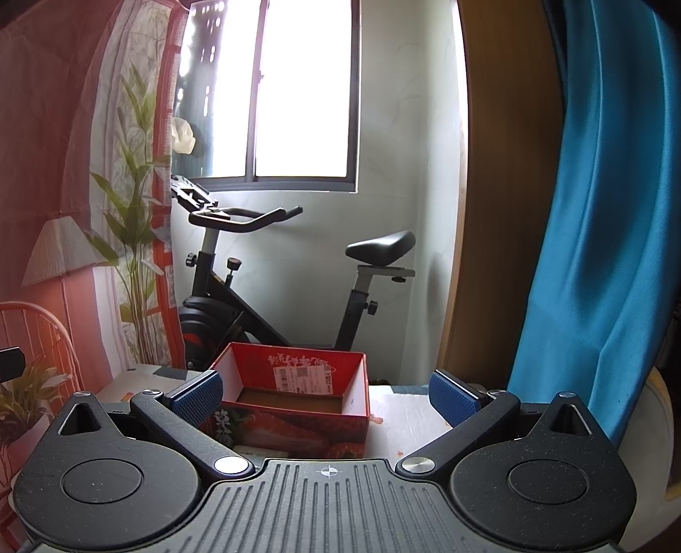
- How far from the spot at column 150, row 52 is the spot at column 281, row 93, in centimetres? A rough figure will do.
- I get 82 cm.
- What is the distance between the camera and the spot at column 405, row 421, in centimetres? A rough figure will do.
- 65 cm.
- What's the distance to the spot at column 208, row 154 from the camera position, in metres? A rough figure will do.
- That's 1.47 m.
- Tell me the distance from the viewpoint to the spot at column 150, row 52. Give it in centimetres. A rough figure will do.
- Maybe 63 cm.
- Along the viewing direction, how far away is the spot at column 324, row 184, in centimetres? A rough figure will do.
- Estimated at 142 cm.
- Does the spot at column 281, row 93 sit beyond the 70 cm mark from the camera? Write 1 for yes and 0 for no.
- 1
